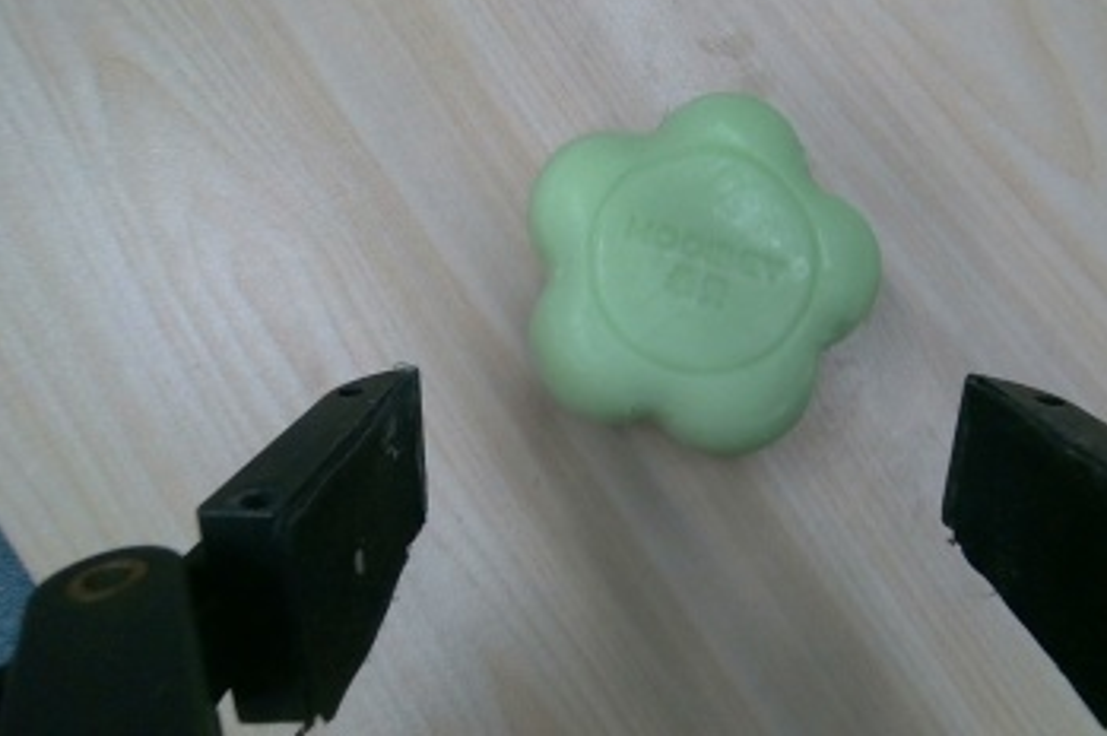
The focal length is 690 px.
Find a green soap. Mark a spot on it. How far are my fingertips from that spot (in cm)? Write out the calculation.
Where the fingertips would meet: pixel (671, 395), depth ≈ 11.2 cm
Green soap: pixel (715, 264), depth ≈ 11.6 cm
Ahead = object depth - fingertip depth = 11.6 - 11.2 = 0.4 cm
Right of the fingertips ≈ 0.8 cm
Down from the fingertips ≈ -2.2 cm
Straight-line distance = √(ahead² + right² + down²) = √(0.4² + 0.8² + (-2.2)²) = 2.4 cm
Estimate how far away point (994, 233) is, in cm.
15.3
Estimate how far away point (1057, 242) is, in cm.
15.3
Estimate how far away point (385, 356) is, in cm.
14.8
